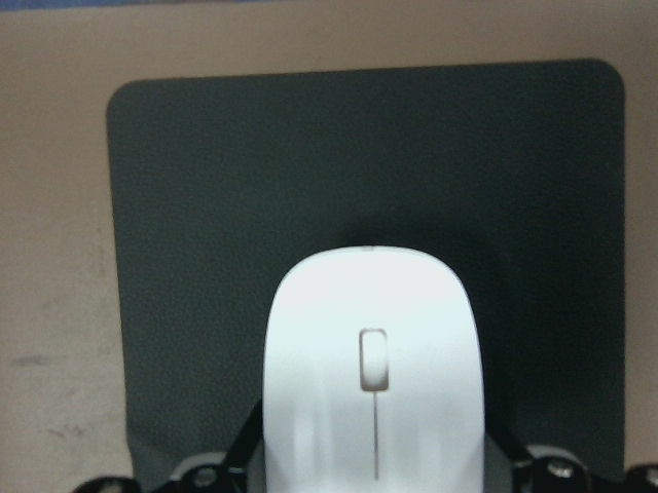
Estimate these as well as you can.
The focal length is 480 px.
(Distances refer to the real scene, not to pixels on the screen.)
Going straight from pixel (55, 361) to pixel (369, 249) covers 11.4 centimeters.
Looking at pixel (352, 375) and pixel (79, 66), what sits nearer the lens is pixel (352, 375).
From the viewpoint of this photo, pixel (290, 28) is 15.2 centimeters away.
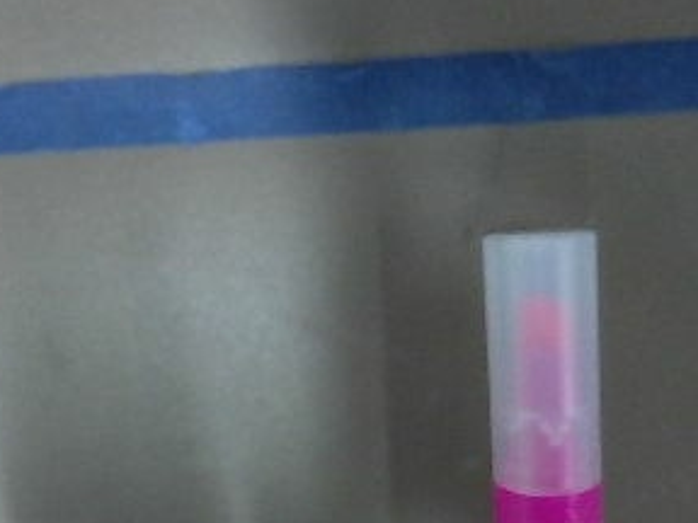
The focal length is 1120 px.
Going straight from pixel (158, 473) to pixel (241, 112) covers 5.4 centimeters.
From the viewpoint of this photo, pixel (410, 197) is 16.1 centimeters away.
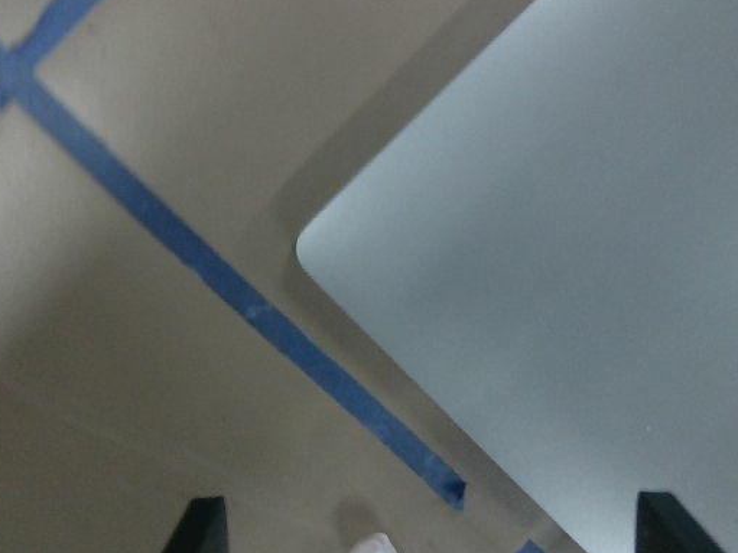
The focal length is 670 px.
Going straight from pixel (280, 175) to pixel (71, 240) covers 7.4 centimeters.
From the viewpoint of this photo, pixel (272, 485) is 24.7 centimeters away.
